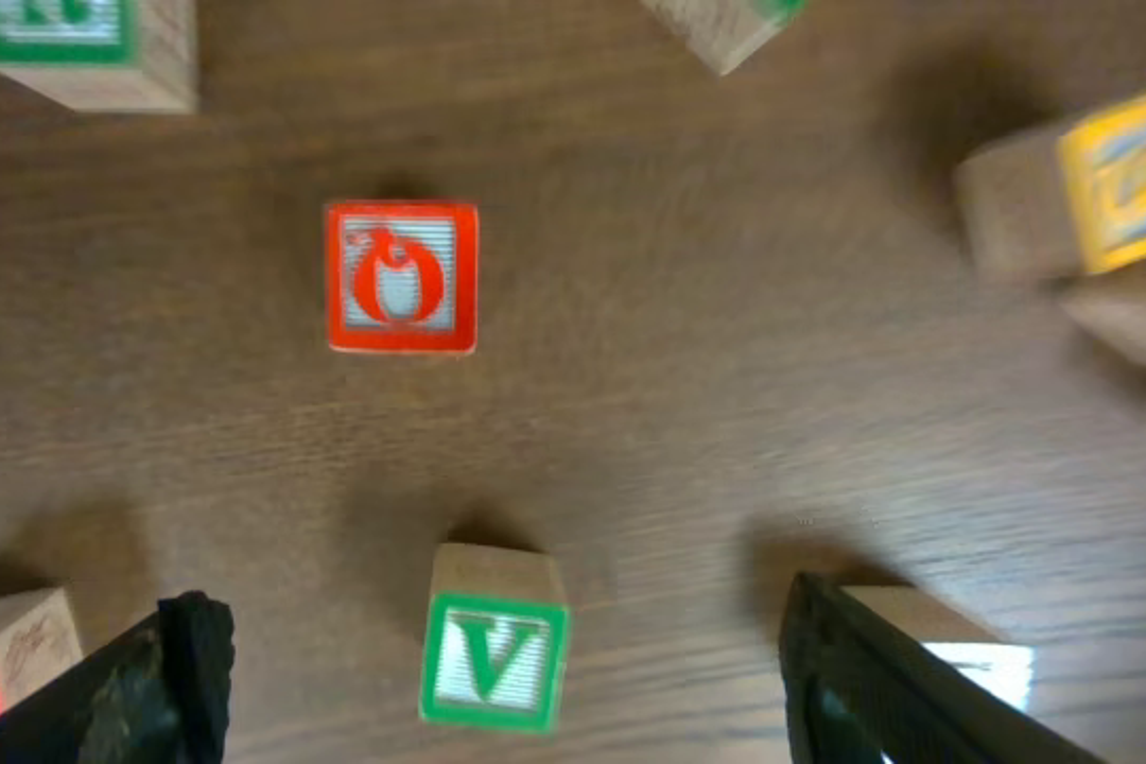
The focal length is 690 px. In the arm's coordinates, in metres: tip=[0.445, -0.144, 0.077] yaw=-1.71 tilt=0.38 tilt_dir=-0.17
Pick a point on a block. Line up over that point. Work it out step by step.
Block: at (497, 633)
Where the gripper would land: (476, 485)
Error right in the image ≈ 0.005 m
Error up in the image ≈ -0.027 m
Image right, in the arm's axes = (cos(yaw), sin(yaw)) = (cos(-1.71), sin(-1.71)) = (-0.139, -0.990)
Image up, in the arm's axes = (-sin(yaw), cos(yaw)) = (0.990, -0.139)
Move = error right × image right + error up × image up = 0.005 × (-0.139, -0.990) + (-0.027) × (0.990, -0.139) = (-0.027, -0.001) m
New position = tip + move = (0.445, -0.144) + (-0.027, -0.001) = (0.418, -0.145) m
Length of the move = √((-0.027)² + (-0.001)²) = 0.027 m
Lined up before the move (within 0.02 m)? 0.027 ≥ 0.02, so no
